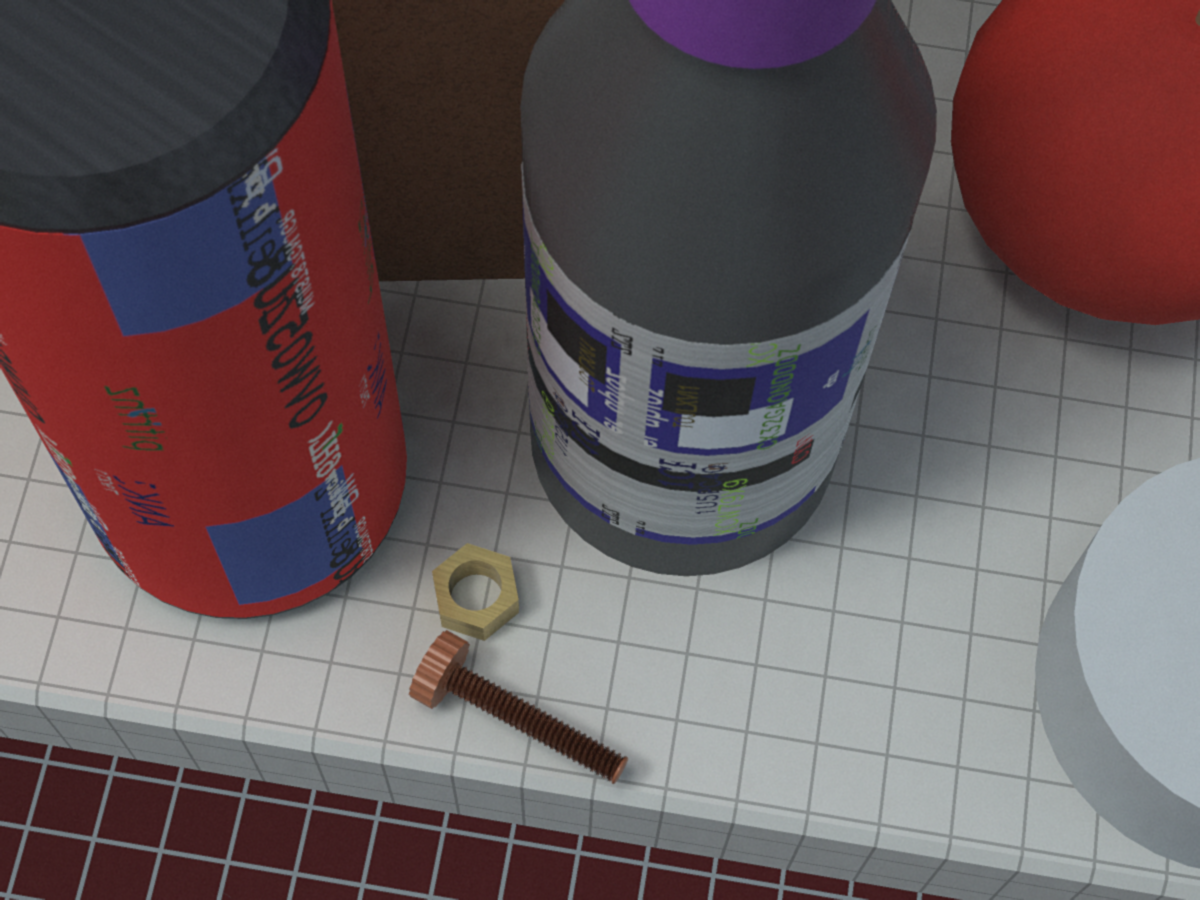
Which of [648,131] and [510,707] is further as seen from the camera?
[510,707]

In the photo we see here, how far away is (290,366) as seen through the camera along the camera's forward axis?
10.24 inches

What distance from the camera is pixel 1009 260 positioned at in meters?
0.339

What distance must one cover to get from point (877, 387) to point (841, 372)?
0.071m

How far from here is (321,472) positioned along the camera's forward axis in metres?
0.292

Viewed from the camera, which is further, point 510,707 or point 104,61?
point 510,707

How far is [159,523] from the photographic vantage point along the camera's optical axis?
29.3 cm

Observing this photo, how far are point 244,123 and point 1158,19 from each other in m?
0.158

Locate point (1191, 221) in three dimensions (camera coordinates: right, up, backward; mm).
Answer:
(90, 35, -313)

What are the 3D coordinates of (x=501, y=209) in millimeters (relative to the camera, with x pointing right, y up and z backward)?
(-16, 40, -338)

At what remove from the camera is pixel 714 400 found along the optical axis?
0.903ft

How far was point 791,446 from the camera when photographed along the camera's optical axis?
297 millimetres

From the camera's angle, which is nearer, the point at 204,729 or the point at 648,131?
the point at 648,131

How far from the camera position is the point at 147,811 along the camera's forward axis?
4.154 feet

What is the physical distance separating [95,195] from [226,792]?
1.099 m

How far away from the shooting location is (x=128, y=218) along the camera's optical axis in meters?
0.215

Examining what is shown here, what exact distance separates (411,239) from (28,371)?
0.103 m

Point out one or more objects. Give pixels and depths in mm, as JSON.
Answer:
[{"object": "bolt", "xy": [500, 703], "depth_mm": 322}]
